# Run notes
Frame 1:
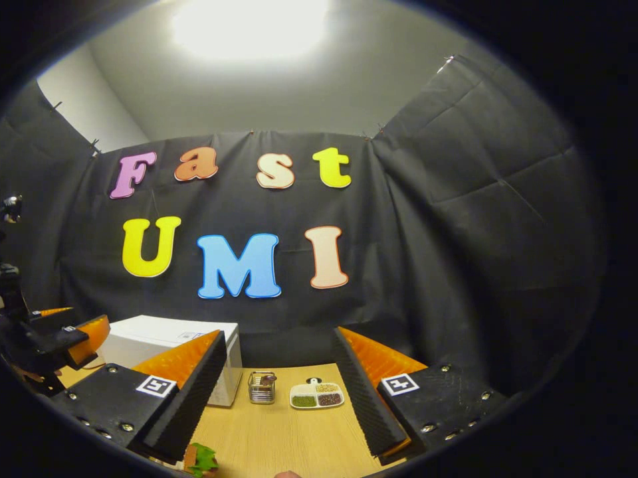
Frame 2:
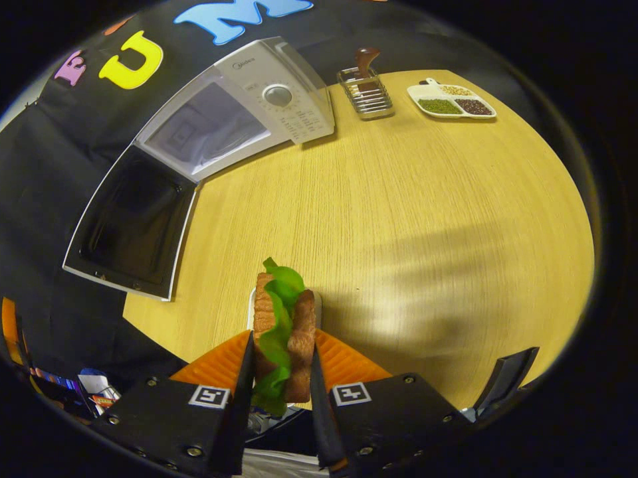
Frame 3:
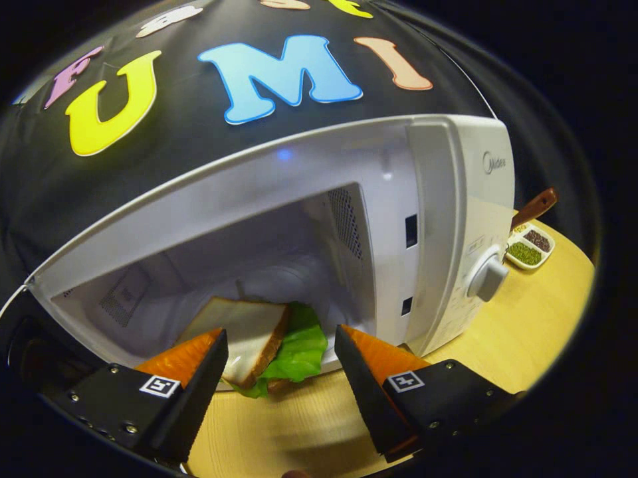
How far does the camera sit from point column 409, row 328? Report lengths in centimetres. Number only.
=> 18.1
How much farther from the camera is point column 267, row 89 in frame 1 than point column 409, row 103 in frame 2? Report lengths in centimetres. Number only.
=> 122.0
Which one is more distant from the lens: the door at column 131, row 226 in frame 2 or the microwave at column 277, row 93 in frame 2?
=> door
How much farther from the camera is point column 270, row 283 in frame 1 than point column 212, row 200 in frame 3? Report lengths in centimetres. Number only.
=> 76.0
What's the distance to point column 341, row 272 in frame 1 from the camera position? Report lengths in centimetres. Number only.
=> 91.9
